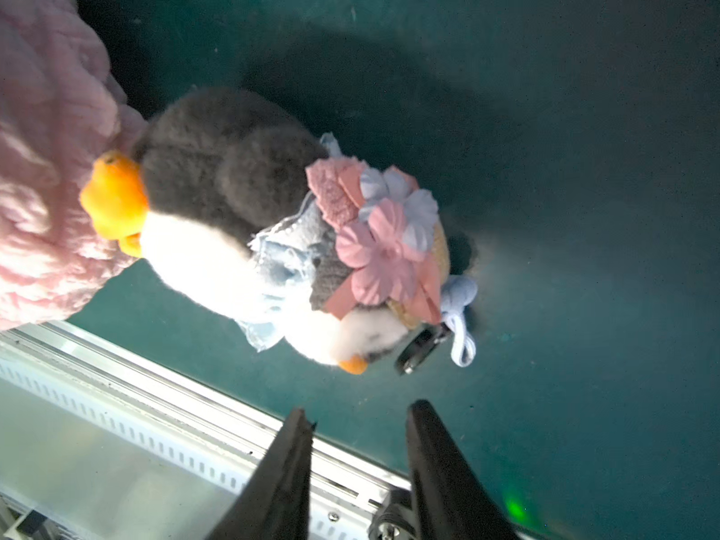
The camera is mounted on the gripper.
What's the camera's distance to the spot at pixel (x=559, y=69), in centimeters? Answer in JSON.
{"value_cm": 10.4}
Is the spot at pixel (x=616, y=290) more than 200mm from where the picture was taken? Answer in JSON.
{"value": false}
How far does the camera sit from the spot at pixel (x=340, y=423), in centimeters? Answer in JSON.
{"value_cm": 21.5}
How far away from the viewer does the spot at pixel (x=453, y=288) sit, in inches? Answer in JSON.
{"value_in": 5.0}
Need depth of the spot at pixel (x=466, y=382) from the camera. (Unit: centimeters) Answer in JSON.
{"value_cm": 17.4}
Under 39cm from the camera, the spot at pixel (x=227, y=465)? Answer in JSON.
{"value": true}
